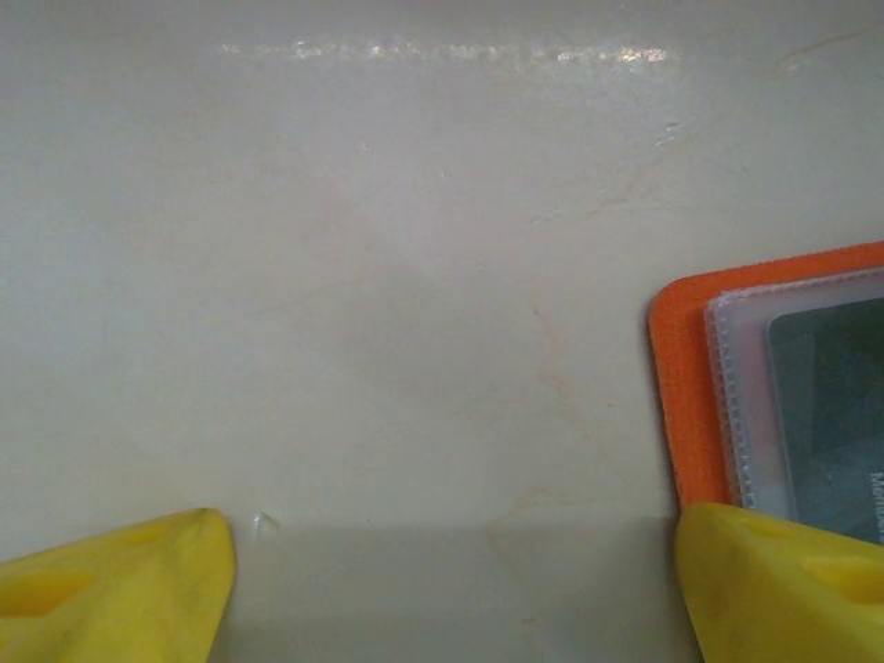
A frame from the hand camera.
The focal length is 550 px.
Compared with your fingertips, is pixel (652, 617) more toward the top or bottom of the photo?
Pixel (652, 617) is closer to the bottom edge than the fingertips.

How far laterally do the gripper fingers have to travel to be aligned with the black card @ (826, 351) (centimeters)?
About 6.4 cm right, I think.

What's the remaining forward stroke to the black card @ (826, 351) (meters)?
0.013 m forward.

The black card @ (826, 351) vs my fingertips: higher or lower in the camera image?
In the camera image, the black card @ (826, 351) appears higher than the fingertips.

